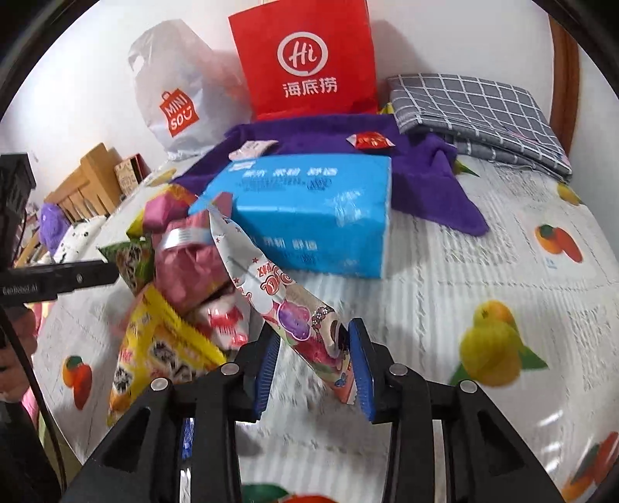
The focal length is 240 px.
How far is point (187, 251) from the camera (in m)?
0.128
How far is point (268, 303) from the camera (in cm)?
10.0
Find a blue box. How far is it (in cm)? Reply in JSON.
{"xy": [317, 212], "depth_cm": 14.1}
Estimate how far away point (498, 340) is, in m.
0.118
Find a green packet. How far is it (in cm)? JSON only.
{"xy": [134, 257], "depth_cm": 17.5}
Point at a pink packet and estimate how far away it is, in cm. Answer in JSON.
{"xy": [308, 324], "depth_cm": 10.1}
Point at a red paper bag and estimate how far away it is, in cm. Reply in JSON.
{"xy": [332, 58], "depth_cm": 27.1}
